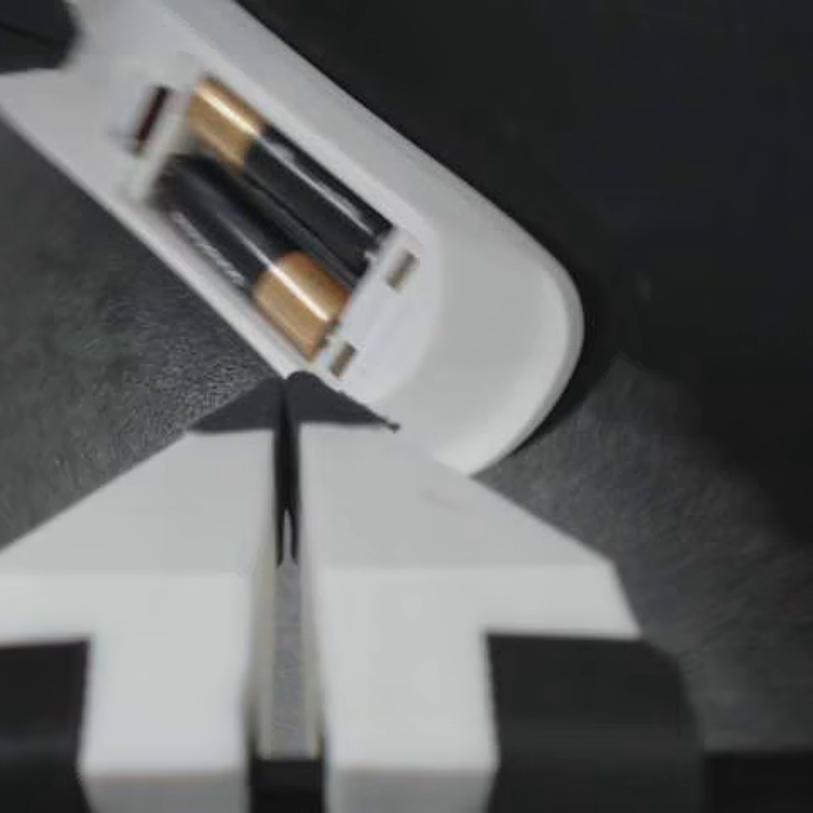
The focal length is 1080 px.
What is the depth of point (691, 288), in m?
0.180
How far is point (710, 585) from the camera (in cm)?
18.6
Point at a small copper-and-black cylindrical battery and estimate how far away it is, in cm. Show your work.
Position in the image: (302, 300)
Edge pixels: (227, 275), (275, 227)
Apparent size = sqrt((275 - 227)**2 + (275 - 227)**2) = 68 px
True size ~ 1.3 cm
Depth = focal length * true size / apparent size = 1080 * 1.3 / 68 = 20.6 cm
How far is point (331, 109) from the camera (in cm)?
19.6
